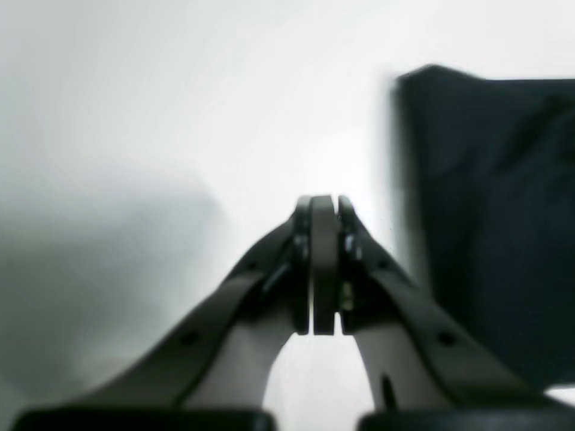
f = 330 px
**How far apart, point to point, are the surface at (308, 231) and the T-shirt @ (541, 228)? I need it in mm. Answer in JSON.**
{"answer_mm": 166}

**Guess how far the T-shirt @ (541, 228) is from the lens. I need it in mm. Answer in JSON.**
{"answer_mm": 180}

**Distance of the surface at (502, 24) from the lens? I need it in mm. Answer in JSON.**
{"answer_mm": 196}

